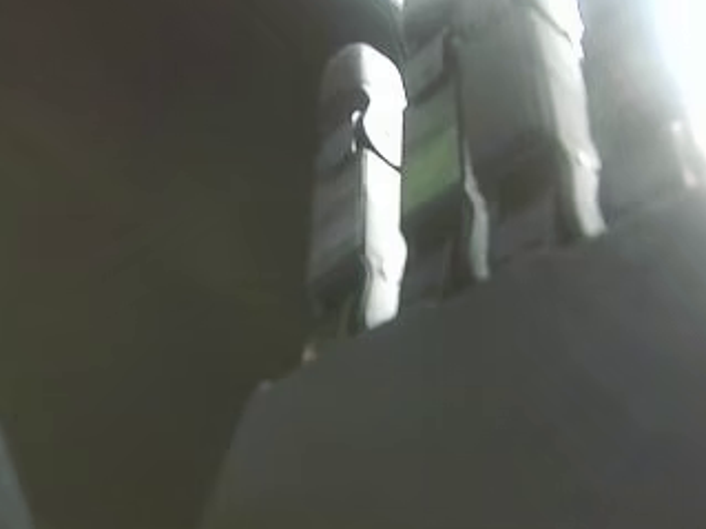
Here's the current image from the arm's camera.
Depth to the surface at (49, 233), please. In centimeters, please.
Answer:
89.9cm
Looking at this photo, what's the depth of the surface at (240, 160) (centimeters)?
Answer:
86.7cm
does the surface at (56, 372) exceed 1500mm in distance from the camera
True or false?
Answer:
false
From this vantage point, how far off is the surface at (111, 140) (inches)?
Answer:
34.3in
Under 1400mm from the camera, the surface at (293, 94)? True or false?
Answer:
true
